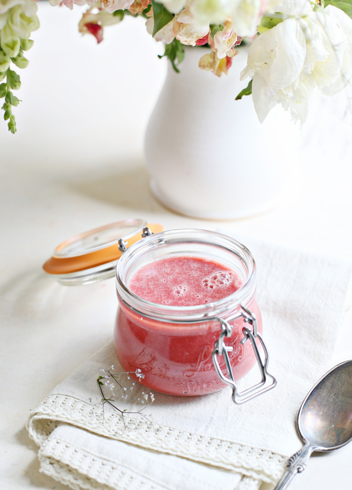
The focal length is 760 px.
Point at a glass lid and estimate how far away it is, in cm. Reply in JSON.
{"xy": [95, 251], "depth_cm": 58.0}
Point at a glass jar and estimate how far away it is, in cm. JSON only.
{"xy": [191, 327], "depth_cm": 46.9}
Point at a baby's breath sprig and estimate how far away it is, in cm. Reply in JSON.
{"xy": [123, 391], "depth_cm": 50.3}
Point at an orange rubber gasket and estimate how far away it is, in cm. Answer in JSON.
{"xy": [91, 256], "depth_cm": 58.0}
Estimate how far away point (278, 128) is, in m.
0.657
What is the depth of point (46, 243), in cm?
68.2
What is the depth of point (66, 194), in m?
0.759
